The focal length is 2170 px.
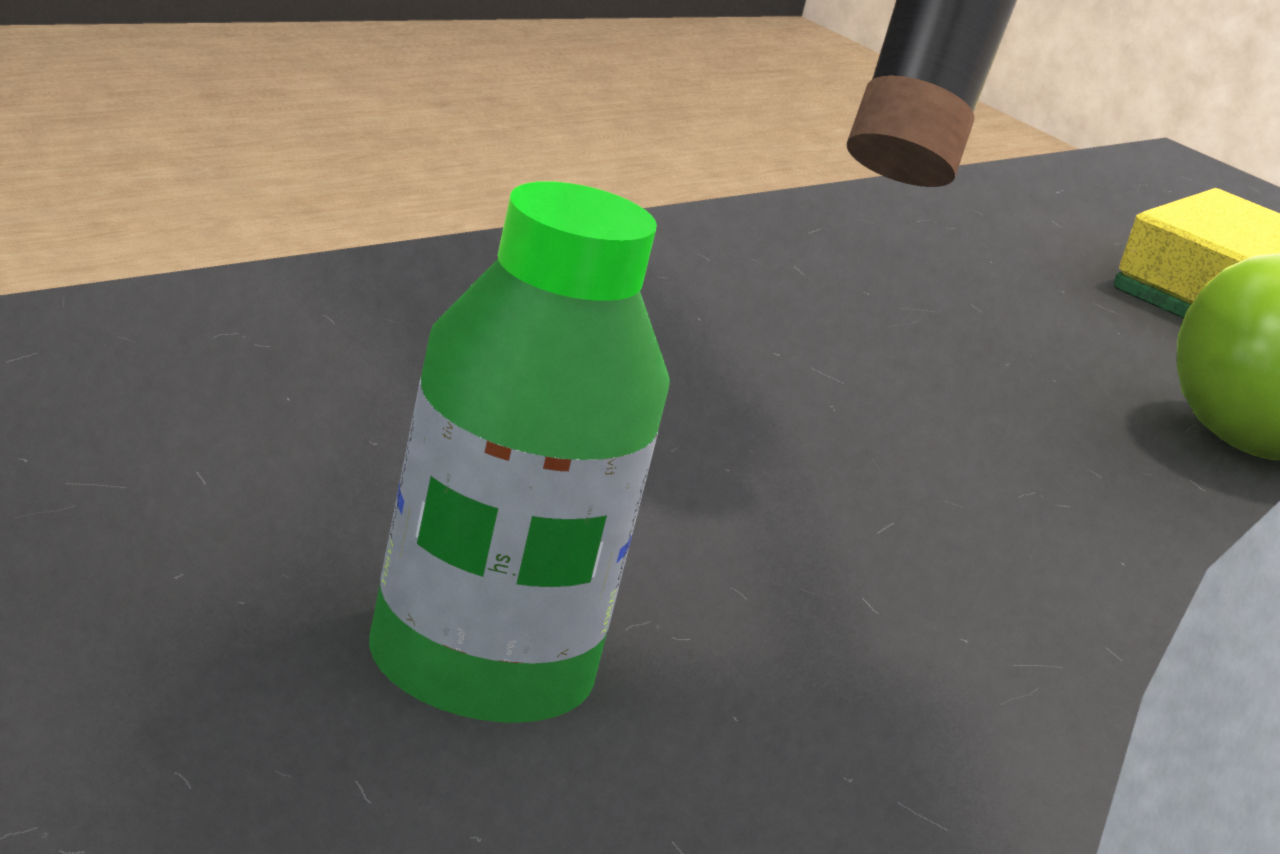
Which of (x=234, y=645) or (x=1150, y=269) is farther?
(x=1150, y=269)

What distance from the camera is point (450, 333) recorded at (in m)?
0.44

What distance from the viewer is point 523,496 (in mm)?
433

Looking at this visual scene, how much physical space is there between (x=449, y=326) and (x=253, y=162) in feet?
7.91

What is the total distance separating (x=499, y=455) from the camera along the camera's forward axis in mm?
430

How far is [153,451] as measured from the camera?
529 millimetres

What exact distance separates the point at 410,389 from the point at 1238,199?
395 mm

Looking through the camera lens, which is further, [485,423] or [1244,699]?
[485,423]

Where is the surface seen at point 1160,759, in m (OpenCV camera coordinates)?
(0.050, 0.032, 0.209)

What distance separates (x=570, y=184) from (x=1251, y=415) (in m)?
0.30

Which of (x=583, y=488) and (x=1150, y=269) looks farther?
(x=1150, y=269)

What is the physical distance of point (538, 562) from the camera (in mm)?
440

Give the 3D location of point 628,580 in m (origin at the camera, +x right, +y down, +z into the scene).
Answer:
(-0.003, 0.037, 0.524)

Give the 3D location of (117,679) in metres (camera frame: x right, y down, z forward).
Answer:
(-0.106, 0.051, 0.439)

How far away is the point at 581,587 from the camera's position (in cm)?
44.8

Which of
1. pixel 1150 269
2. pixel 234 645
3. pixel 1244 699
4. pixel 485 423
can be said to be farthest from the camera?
pixel 1150 269

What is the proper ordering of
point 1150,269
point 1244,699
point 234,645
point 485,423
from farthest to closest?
point 1150,269
point 234,645
point 485,423
point 1244,699

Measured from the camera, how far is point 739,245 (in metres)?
0.76

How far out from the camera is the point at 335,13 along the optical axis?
11.251 ft

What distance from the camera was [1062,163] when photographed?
0.95m

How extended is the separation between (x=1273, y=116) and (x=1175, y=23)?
23.9 centimetres

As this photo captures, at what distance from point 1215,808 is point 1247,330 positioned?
1.599ft

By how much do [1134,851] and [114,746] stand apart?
10.12 inches
